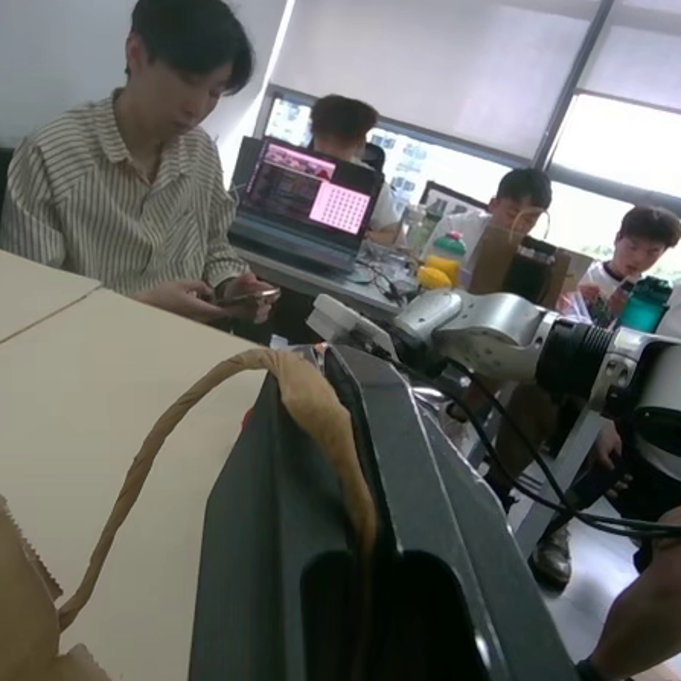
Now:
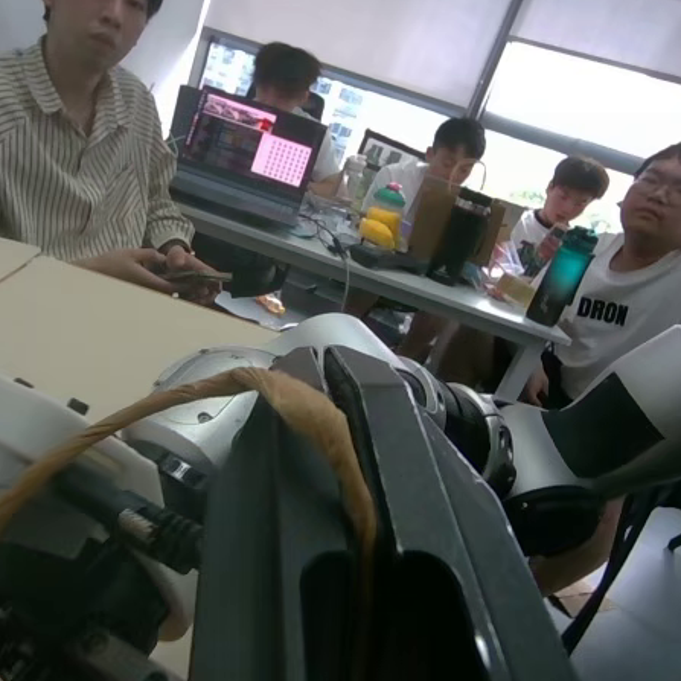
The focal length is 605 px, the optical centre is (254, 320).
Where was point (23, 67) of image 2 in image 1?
[94, 119]
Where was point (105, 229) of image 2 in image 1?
[164, 270]
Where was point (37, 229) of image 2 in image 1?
[100, 269]
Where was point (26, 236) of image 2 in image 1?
[89, 274]
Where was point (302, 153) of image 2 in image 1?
[360, 201]
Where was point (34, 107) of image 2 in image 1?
[102, 155]
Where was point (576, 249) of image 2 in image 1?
[648, 299]
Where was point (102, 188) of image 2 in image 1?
[163, 231]
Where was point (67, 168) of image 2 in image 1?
[131, 212]
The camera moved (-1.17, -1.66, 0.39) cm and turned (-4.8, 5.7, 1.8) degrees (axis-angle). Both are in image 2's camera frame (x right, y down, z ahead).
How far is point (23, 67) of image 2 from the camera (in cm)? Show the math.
Same point in image 1: (94, 119)
Lens distortion: small
Without the rotation = (94, 119) rotated by (4.8, -5.7, -1.8) degrees = (14, 60)
Parallax in x = 14 − 23 = -9 px, too small to triangulate
Depth ≈ 94.8 cm
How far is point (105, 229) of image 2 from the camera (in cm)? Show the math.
Same point in image 1: (164, 270)
Lens distortion: small
Without the rotation = (164, 270) rotated by (4.8, -5.7, -1.8) degrees = (98, 221)
Parallax in y = 221 − 229 = -8 px, too small to triangulate
Depth ≈ 104.9 cm
